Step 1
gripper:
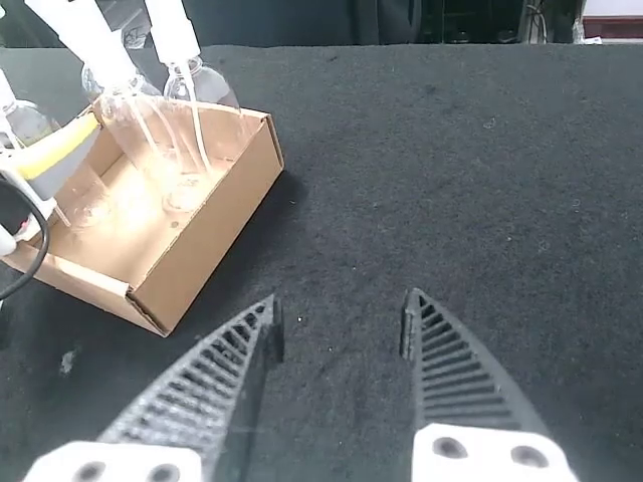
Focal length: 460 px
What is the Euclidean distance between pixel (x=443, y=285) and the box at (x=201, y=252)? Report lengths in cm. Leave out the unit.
13.9
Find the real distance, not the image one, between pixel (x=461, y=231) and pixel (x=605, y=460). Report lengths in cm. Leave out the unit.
13.0
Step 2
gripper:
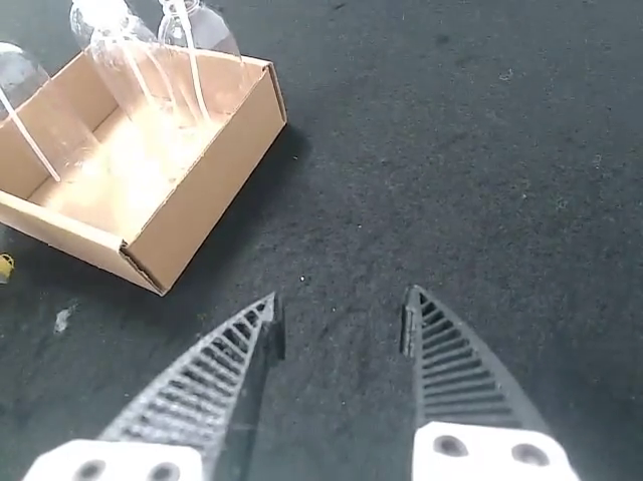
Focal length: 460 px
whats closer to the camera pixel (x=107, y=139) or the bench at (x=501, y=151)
bench at (x=501, y=151)
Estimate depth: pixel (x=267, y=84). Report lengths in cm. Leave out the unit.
28.5
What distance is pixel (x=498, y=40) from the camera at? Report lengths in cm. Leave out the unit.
31.7
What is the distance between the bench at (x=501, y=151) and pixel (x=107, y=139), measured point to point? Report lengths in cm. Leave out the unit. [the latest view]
26.7
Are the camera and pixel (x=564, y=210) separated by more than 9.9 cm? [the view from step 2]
yes
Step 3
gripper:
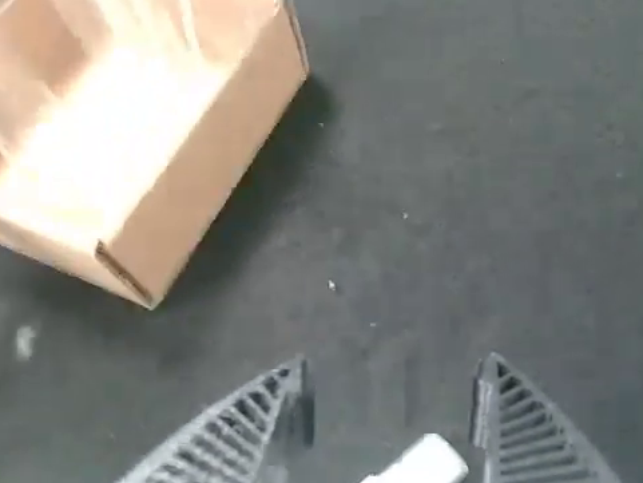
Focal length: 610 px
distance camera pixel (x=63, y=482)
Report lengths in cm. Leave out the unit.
23.1
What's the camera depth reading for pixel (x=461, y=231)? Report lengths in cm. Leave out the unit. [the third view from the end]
27.0
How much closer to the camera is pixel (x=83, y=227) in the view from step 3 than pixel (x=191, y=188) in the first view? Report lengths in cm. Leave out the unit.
4.4
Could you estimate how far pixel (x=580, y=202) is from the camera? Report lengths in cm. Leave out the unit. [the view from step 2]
24.0
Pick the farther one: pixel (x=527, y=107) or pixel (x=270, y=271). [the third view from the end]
pixel (x=527, y=107)
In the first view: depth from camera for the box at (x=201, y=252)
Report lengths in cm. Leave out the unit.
26.8
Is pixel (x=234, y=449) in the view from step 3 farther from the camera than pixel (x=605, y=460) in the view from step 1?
no
